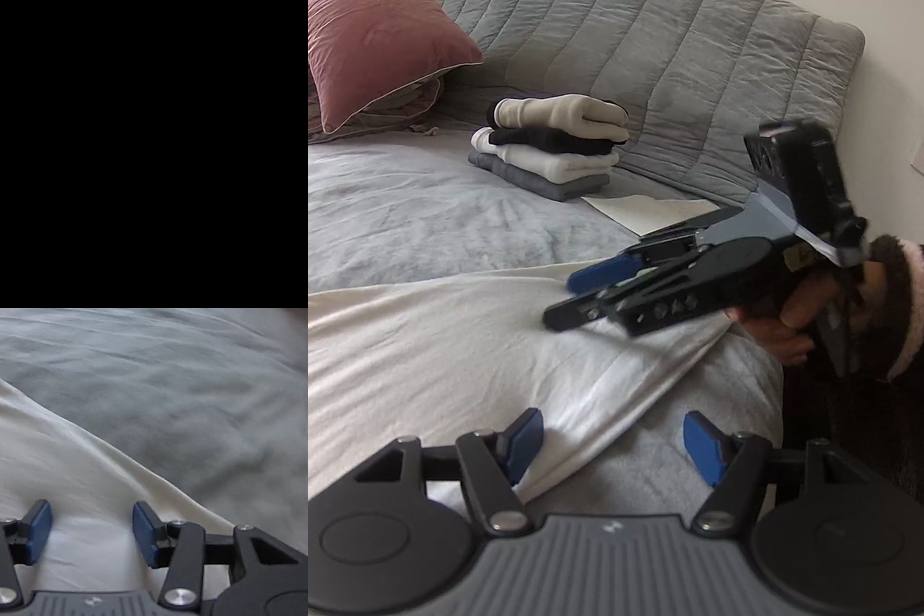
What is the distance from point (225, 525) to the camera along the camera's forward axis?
16.6cm

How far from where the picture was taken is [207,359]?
325 millimetres

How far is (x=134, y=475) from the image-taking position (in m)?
0.19

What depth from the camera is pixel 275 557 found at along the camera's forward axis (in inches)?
3.26

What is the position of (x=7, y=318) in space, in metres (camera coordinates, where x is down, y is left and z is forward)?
(-0.196, 0.193, 0.348)

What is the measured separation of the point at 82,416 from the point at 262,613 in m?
0.19

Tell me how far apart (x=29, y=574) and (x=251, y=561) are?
0.10m

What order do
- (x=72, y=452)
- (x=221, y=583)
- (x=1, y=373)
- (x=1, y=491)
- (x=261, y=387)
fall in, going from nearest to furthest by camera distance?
(x=221, y=583) < (x=1, y=491) < (x=72, y=452) < (x=1, y=373) < (x=261, y=387)

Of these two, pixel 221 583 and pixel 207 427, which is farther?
pixel 207 427

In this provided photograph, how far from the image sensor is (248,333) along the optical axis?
0.41 meters

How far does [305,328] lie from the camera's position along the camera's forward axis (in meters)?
0.48

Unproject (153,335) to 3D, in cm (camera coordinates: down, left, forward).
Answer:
(-15.2, -0.3, 35.1)

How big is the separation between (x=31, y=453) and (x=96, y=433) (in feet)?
0.15

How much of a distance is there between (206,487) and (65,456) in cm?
9.0

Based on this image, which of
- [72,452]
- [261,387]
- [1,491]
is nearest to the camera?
[1,491]

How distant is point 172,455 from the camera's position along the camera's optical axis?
8.12 inches

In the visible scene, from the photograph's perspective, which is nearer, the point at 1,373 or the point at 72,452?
the point at 72,452

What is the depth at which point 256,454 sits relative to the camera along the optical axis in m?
0.22

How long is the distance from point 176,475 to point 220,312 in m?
0.38

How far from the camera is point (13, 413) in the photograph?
20.4 centimetres

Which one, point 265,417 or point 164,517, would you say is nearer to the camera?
point 164,517

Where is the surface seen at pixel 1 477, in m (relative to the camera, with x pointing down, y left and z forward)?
(0.011, 0.089, 0.164)

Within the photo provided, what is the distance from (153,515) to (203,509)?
62mm
